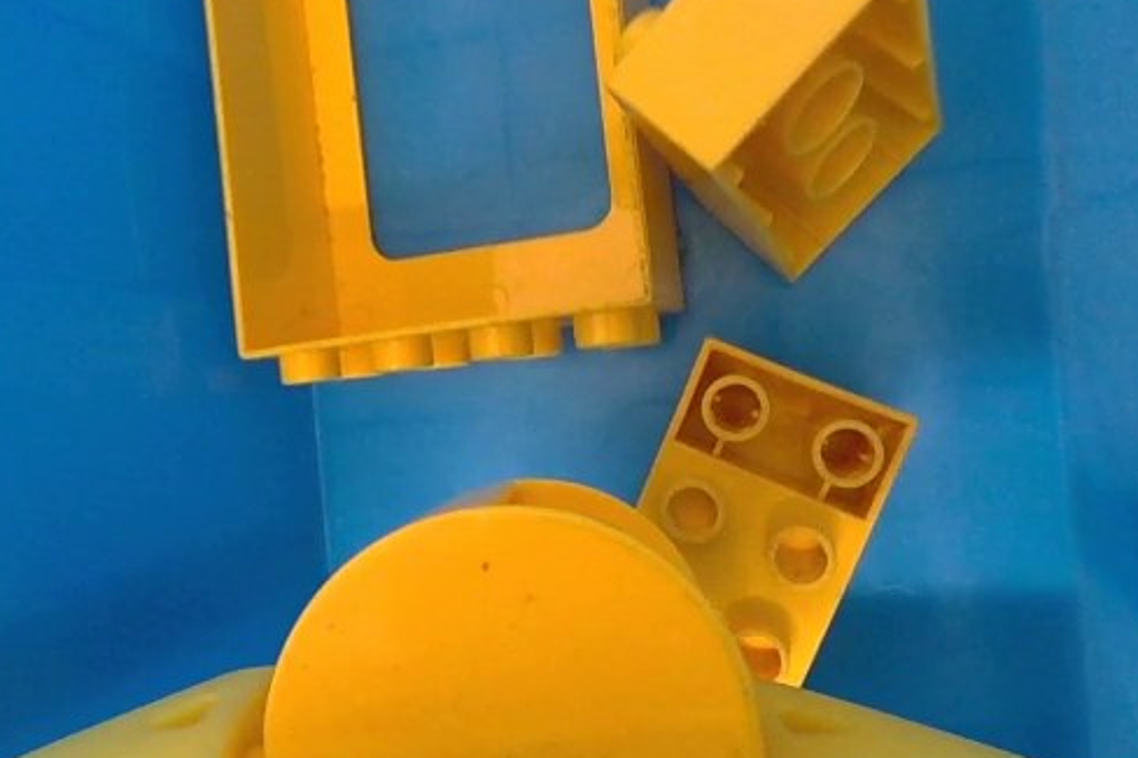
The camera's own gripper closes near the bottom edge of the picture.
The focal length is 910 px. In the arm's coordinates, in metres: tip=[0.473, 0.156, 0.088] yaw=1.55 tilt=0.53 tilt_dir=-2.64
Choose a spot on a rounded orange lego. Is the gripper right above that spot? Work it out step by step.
Rounded orange lego: pixel (511, 682)
Where the gripper would land: (512, 721)
Offset right in the image ≈ 0.008 m
Offset up in the image ≈ 0.014 m
Image right, in the arm's axes = (cos(yaw), sin(yaw)) = (cos(1.55), sin(1.55)) = (0.021, 1.000)
Image up, in the arm's axes = (-sin(yaw), cos(yaw)) = (-1.000, 0.021)
Move = offset right · image right + offset up · image up = 0.008 · (0.021, 1.000) + 0.014 · (-1.000, 0.021) = (-0.014, 0.008) m
New position = tip + move = (0.473, 0.156) + (-0.014, 0.008) = (0.459, 0.164) m
Distance to move = √((-0.014)² + 0.008²) = 0.016 m
Lined up (within 0.02 m)? 0.016 < 0.02, so yes
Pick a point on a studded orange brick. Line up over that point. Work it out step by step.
Studded orange brick: pixel (780, 502)
Where the gripper would land: (512, 721)
Offset right in the image ≈ 0.027 m
Offset up in the image ≈ 0.018 m
Image right, in the arm's axes = (cos(yaw), sin(yaw)) = (cos(1.55), sin(1.55)) = (0.021, 1.000)
Image up, in the arm's axes = (-sin(yaw), cos(yaw)) = (-1.000, 0.021)
Move = offset right · image right + offset up · image up = 0.027 · (0.021, 1.000) + 0.018 · (-1.000, 0.021) = (-0.017, 0.027) m
New position = tip + move = (0.473, 0.156) + (-0.017, 0.027) = (0.456, 0.183) m
Distance to move = √((-0.017)² + 0.027²) = 0.032 m
Lined up before the move (within 0.02 m)? 0.032 ≥ 0.02, so no
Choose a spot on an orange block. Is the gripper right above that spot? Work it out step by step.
Orange block: pixel (780, 75)
Where the gripper would land: (512, 721)
Offset right in the image ≈ 0.028 m
Offset up in the image ≈ 0.068 m
Image right, in the arm's axes = (cos(yaw), sin(yaw)) = (cos(1.55), sin(1.55)) = (0.021, 1.000)
Image up, in the arm's axes = (-sin(yaw), cos(yaw)) = (-1.000, 0.021)
Move = offset right · image right + offset up · image up = 0.028 · (0.021, 1.000) + 0.068 · (-1.000, 0.021) = (-0.067, 0.029) m
New position = tip + move = (0.473, 0.156) + (-0.067, 0.029) = (0.406, 0.185) m
Distance to move = √((-0.067)² + 0.029²) = 0.073 m
Lined up (within 0.02 m)? 0.073 ≥ 0.02, so no
